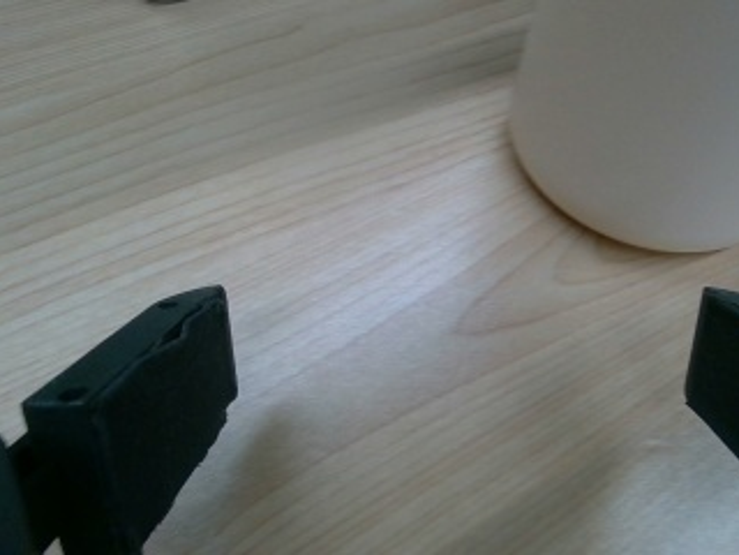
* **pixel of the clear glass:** No clear glass in this image
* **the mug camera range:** 9.9 centimetres
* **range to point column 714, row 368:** 7.8 centimetres
